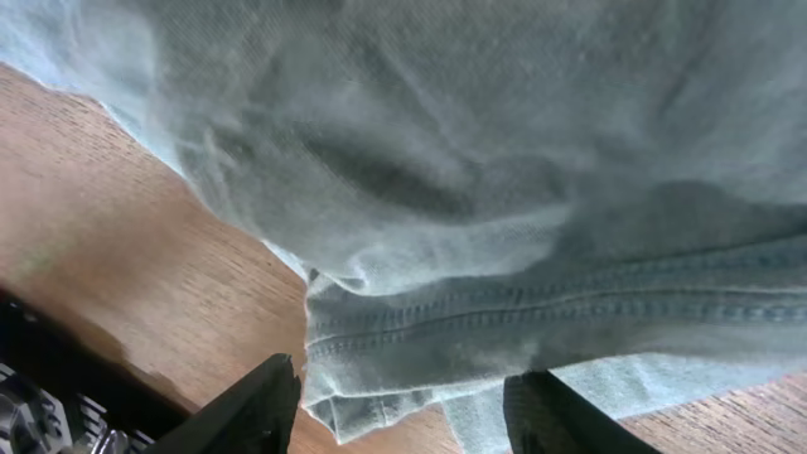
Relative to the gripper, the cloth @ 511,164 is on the right.
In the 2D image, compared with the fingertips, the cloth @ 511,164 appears higher.
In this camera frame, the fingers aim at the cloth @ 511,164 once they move up.
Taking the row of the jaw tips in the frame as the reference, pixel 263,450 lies below it.
